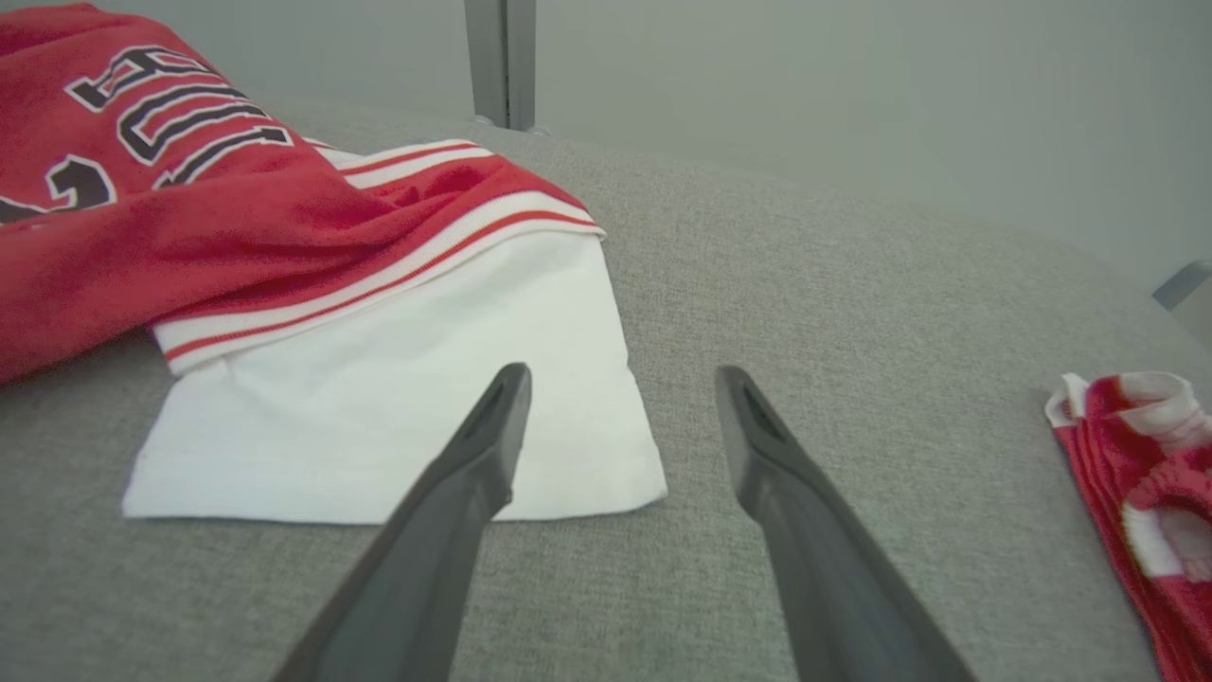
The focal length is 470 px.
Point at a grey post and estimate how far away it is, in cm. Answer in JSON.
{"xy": [500, 61], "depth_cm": 52.9}
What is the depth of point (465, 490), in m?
0.077
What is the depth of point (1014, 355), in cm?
19.9
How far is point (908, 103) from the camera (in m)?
0.500
